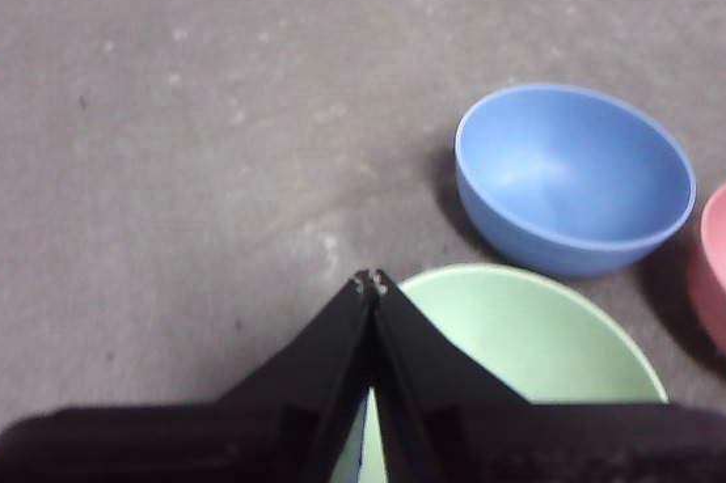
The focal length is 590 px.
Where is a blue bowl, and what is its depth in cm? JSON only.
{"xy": [574, 182], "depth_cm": 45.2}
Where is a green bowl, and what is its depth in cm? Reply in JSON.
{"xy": [519, 322], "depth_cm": 32.6}
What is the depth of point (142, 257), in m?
0.41
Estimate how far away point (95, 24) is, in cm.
61.3
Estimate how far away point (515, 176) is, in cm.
45.8
